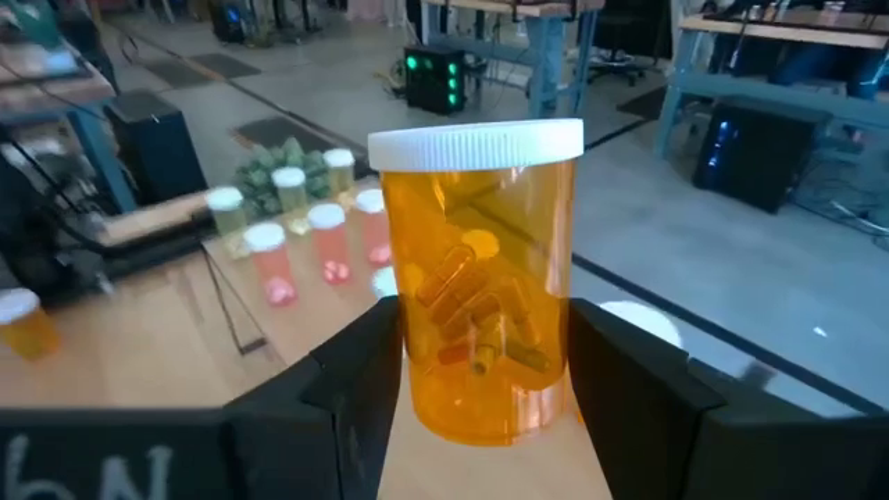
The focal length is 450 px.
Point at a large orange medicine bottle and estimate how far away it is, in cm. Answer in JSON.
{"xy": [484, 290], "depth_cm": 9.0}
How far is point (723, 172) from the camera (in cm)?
255.4
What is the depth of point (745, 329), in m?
1.664
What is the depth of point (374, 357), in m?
0.075
